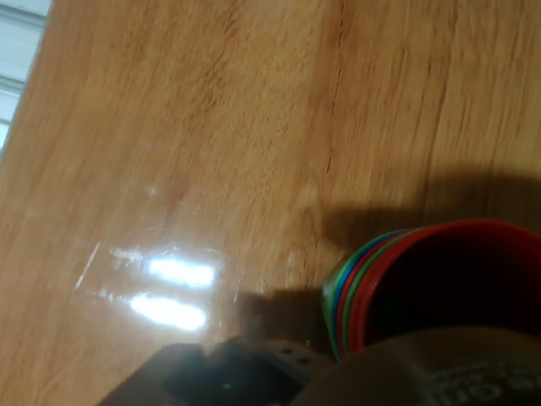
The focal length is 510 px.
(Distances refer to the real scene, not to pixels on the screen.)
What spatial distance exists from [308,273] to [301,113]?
0.325ft

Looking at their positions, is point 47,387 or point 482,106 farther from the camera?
point 482,106

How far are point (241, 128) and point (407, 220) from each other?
116 millimetres

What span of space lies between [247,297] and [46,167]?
0.478 feet

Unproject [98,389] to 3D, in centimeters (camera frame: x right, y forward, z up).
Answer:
(-10.0, 29.5, -10.9)

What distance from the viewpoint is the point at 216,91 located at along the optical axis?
317 mm

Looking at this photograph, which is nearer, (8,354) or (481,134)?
(8,354)

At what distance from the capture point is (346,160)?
31.7 centimetres

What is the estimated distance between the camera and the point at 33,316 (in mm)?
297

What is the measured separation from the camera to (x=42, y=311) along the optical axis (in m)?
0.298

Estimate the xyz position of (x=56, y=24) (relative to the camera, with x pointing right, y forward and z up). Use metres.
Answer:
(-0.134, 0.317, 0.112)

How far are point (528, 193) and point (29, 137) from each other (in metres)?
0.307

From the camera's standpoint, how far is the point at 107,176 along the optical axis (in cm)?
30.8

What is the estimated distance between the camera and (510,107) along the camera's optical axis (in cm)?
32.5

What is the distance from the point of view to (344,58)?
323 millimetres

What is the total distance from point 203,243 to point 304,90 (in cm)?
11.4

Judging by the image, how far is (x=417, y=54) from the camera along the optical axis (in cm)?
32.6

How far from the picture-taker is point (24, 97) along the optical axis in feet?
1.022

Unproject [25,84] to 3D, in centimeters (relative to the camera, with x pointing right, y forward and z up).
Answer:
(-15.3, 31.3, 7.4)

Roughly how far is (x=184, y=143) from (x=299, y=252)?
0.097 metres
